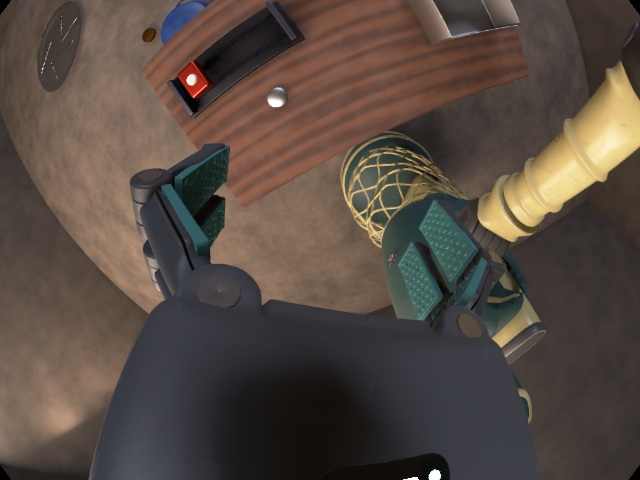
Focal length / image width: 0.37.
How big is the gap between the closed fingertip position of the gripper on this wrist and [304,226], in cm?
151.4

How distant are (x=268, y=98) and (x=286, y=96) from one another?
1.88 inches

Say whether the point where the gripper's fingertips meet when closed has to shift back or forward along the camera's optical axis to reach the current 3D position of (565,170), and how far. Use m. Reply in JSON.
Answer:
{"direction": "forward", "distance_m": 0.064}

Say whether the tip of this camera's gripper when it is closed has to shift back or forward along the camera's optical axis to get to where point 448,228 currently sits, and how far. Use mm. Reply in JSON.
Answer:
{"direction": "back", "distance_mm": 23}

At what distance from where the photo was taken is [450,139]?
123.9cm

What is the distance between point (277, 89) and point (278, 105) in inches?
1.75

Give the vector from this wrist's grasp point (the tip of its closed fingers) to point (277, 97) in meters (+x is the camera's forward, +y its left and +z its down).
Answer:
(0.399, 0.113, -0.353)

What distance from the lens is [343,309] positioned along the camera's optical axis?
2.19 meters

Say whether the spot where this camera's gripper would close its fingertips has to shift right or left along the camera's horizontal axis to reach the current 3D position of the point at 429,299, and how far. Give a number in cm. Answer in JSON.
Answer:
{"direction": "right", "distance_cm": 5.2}

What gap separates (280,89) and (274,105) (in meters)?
0.05

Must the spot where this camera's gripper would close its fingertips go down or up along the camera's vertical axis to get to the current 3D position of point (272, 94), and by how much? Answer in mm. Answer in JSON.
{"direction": "up", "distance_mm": 361}

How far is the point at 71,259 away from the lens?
5.312ft

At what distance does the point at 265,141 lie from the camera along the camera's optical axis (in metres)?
0.61

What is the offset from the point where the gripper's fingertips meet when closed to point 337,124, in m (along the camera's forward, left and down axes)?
(0.457, -0.044, -0.297)

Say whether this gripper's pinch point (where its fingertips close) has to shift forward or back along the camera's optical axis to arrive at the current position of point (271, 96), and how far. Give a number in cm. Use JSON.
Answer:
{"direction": "forward", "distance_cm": 39.8}

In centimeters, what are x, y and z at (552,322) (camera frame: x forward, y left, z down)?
(108.8, -177.3, 62.9)

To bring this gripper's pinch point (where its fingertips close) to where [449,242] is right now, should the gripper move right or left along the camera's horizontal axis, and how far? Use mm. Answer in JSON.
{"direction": "right", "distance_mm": 59}

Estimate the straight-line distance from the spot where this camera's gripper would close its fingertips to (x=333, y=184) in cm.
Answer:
136.6

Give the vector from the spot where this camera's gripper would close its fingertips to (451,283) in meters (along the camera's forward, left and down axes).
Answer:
(0.335, -0.289, 0.113)

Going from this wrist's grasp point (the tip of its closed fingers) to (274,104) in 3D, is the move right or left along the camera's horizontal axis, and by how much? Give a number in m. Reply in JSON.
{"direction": "left", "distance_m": 0.123}
